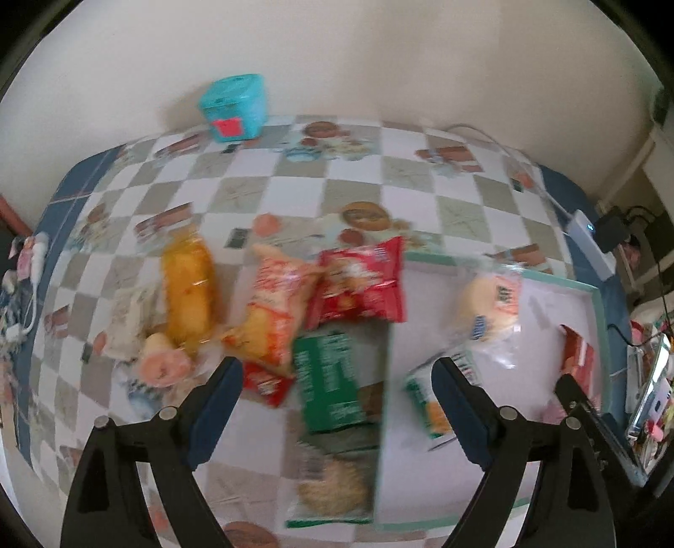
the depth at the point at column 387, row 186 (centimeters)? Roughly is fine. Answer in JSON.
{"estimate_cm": 28}
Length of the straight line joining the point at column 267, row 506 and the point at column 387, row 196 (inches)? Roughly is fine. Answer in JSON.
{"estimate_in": 13}
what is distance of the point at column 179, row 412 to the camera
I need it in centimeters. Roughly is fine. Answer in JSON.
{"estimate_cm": 7}
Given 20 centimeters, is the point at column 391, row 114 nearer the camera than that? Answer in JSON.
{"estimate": false}
